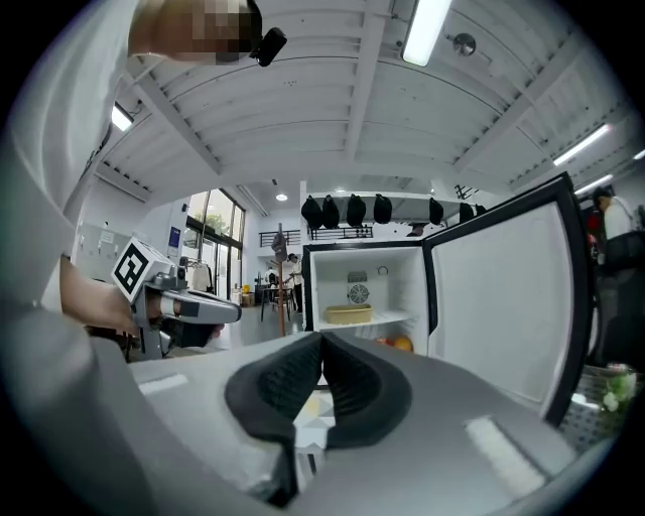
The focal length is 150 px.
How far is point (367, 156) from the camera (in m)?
2.03
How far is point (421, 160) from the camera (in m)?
2.06
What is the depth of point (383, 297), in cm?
65.6
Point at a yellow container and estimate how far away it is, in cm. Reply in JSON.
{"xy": [348, 314], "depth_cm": 49.2}
